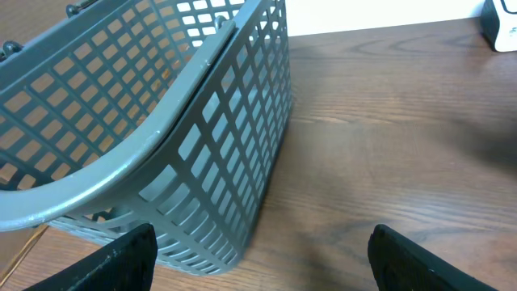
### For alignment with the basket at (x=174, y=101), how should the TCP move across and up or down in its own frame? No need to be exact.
5 cm to the left / 3 cm up

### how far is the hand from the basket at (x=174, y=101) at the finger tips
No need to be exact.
About 9 cm

